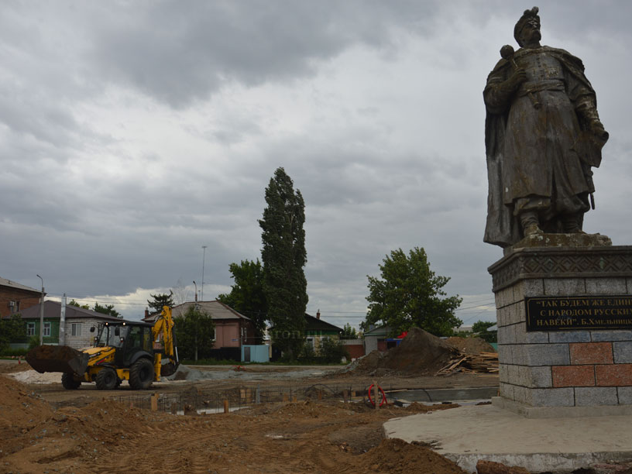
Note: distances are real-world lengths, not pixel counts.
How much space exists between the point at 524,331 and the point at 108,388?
1619 cm

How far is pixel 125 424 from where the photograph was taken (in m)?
9.09

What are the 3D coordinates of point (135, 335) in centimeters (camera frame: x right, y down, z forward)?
(-668, 366, 1948)

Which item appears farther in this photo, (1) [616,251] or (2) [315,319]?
(2) [315,319]

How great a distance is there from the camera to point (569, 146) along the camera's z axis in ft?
21.9

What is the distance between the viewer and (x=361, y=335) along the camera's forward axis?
62.3 meters

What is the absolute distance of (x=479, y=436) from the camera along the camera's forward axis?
519cm

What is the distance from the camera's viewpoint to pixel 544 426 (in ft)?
17.4

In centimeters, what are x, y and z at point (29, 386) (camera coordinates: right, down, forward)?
(-1142, 594, 2083)

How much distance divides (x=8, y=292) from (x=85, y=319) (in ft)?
46.6

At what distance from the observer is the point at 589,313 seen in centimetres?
602

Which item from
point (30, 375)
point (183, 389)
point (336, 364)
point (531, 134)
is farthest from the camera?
point (336, 364)

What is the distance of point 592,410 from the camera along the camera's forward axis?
5761 mm

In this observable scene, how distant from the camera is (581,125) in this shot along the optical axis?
22.6 feet

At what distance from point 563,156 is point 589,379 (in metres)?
2.71

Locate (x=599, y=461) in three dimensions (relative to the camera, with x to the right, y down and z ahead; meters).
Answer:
(2.33, 1.85, 4.40)

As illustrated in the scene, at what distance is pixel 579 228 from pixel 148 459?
6.44m

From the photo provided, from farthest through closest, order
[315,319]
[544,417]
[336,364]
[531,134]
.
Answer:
[315,319] > [336,364] > [531,134] > [544,417]

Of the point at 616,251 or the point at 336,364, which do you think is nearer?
the point at 616,251

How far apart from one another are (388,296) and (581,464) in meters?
38.1

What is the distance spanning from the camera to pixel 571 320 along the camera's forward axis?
6.01 m

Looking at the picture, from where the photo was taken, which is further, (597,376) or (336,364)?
(336,364)

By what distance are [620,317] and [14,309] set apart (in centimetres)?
6198
